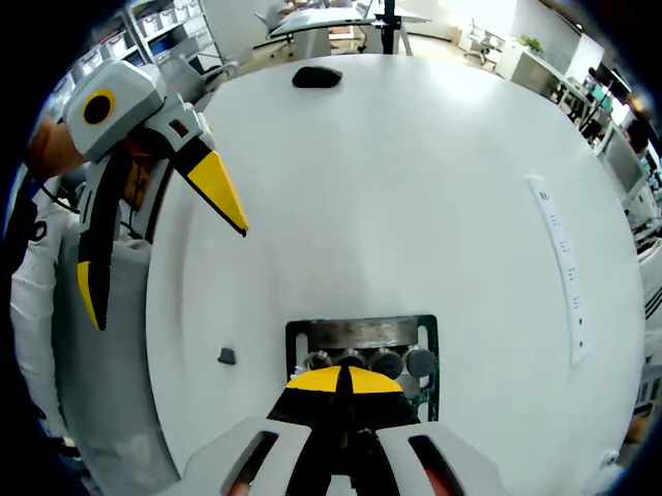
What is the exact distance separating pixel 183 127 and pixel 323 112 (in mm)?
259

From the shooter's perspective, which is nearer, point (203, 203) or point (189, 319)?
point (189, 319)

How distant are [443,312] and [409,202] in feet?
0.40

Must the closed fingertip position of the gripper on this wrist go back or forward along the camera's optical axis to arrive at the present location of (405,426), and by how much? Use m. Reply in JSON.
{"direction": "back", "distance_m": 0.072}

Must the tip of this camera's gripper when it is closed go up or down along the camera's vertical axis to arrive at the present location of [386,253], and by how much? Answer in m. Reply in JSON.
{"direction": "up", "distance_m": 0.072}

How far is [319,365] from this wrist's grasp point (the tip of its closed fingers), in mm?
25

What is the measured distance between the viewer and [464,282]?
0.20m

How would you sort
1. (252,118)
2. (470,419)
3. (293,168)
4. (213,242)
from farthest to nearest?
1. (252,118)
2. (293,168)
3. (213,242)
4. (470,419)

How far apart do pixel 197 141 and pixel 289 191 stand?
0.15 m

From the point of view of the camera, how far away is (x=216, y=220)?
0.23 m

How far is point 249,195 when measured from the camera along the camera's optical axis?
0.793 ft

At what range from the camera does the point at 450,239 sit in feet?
0.70

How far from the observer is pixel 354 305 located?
19.8 cm

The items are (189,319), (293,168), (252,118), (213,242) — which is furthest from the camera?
(252,118)

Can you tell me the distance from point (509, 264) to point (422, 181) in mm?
143

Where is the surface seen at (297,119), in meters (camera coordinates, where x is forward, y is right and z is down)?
(0.281, -0.066, -0.223)

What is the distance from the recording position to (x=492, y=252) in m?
0.20

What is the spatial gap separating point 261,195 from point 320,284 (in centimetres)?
13.0

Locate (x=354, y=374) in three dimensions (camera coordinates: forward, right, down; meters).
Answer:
(0.100, 0.007, 0.055)

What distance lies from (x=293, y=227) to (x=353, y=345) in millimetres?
137

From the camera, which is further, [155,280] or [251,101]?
[251,101]

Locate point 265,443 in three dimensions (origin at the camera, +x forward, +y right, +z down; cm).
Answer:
(4.6, -2.2, 5.3)

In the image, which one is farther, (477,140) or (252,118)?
(252,118)

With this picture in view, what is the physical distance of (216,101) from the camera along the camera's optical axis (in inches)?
13.28

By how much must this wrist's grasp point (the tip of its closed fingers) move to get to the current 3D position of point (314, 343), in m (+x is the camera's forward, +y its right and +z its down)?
(0.021, -0.022, -0.006)

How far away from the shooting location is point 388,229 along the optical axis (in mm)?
218

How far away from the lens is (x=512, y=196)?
22.5 cm
